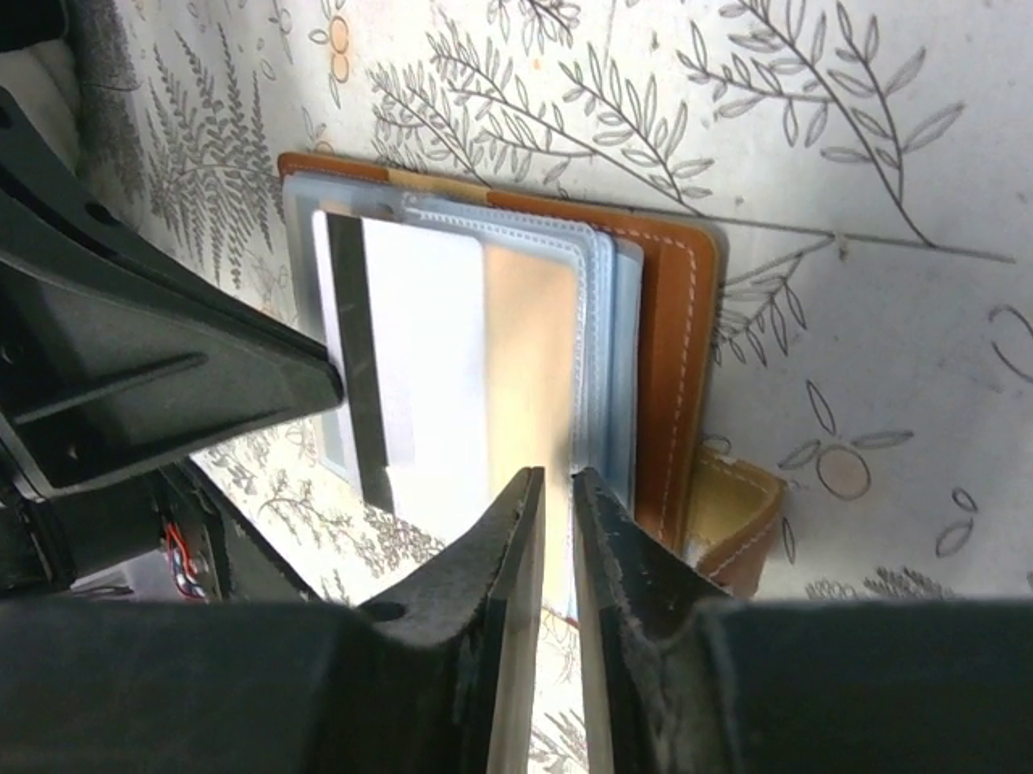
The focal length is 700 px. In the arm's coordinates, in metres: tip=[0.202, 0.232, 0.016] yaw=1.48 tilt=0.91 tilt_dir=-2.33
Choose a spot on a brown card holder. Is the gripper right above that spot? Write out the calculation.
Brown card holder: pixel (709, 499)
Spot straight below the gripper: (577, 471)
Offset right in the picture ≈ 0.029 m
Offset up in the picture ≈ 0.003 m
Picture right, in the arm's axes = (cos(yaw), sin(yaw)) = (cos(1.48), sin(1.48)) = (0.091, 0.996)
Picture up, in the arm's axes = (-sin(yaw), cos(yaw)) = (-0.996, 0.091)
Move = offset right × picture right + offset up × picture up = 0.029 × (0.091, 0.996) + 0.003 × (-0.996, 0.091) = (0.000, 0.029) m
Goal = tip + move = (0.202, 0.232) + (0.000, 0.029) = (0.202, 0.261) m
Length of the move = √(0.000² + 0.029²) = 0.029 m
Lined up (within 0.02 m)? 0.029 ≥ 0.02, so no
